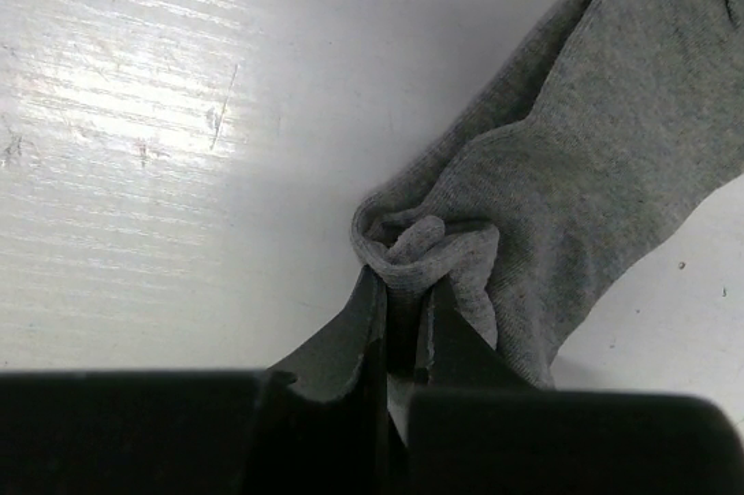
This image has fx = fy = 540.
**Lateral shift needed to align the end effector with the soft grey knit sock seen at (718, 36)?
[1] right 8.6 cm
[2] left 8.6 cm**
[1]

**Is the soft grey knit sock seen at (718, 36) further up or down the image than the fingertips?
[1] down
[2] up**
[2]

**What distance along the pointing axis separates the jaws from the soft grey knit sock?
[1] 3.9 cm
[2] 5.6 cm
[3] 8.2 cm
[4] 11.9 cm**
[2]

